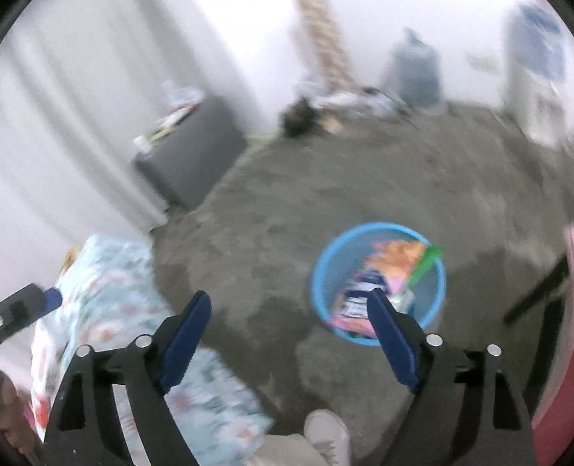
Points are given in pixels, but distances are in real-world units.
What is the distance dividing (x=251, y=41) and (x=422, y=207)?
1.230 meters

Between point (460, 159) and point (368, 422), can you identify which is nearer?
point (368, 422)

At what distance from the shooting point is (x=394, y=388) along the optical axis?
38.3cm

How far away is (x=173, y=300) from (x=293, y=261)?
47.8 centimetres

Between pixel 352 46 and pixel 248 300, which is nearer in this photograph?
pixel 248 300

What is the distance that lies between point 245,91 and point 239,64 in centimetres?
17.0

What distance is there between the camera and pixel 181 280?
0.801 metres

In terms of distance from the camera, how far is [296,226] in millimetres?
767

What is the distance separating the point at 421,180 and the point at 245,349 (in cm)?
78.7

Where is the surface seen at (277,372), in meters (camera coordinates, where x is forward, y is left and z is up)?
(0.494, 0.023, -0.345)

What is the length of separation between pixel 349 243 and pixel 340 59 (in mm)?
1270

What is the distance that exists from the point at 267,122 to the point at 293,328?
1.148 meters

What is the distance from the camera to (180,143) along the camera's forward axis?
0.965 metres

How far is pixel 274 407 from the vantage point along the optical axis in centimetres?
43.2

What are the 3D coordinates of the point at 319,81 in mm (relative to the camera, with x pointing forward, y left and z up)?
(1270, -211, 1000)

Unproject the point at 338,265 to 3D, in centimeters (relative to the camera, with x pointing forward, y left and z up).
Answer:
(46.6, -10.7, -6.6)

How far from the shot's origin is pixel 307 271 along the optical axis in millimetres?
652

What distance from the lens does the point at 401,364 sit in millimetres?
67

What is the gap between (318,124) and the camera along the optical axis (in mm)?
1161

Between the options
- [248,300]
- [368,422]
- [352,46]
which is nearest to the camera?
[368,422]

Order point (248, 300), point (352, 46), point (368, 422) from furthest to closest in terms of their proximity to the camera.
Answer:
point (352, 46) > point (248, 300) > point (368, 422)

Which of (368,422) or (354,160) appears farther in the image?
(354,160)

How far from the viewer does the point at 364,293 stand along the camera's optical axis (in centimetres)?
38.9
